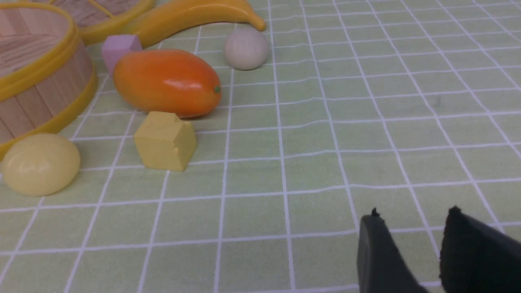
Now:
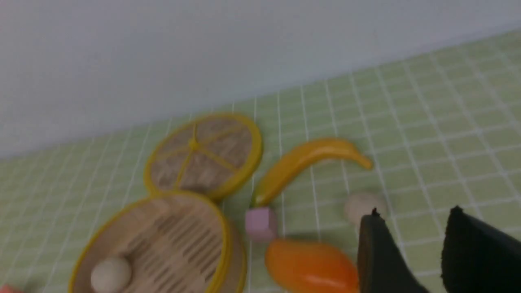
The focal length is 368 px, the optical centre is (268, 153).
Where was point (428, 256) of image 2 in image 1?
[302, 88]
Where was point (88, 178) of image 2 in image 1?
out of view
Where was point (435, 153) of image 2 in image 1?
[330, 23]
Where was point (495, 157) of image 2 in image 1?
[386, 28]
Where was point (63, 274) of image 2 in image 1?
out of view
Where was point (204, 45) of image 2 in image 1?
out of view
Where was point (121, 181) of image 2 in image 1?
out of view
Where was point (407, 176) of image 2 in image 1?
[298, 36]
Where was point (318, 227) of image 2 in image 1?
hidden
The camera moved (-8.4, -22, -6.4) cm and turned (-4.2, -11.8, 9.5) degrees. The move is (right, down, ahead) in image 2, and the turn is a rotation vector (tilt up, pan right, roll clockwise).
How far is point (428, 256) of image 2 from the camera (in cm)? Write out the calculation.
In image 1: (302, 88)
Lens distortion: small
With the camera's turn undone = (302, 88) rotated by (4.2, 11.8, -9.5) degrees = (368, 45)
Parallax in y = 45 − 256 = -211 px
Pixels from centre = 45 − 153 = -108 px
Depth = (focal length × move down − pixels from centre × move ahead) / parallax = (368 × (-22) − (-108) × (-6.4)) / (-211) = (-8096 − 691.2) / (-211) = -8787.2 / (-211) = 41.6 cm
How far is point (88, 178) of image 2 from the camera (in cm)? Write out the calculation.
In image 1: out of view, so can't triangulate
Estimated depth ≈ 74.1 cm
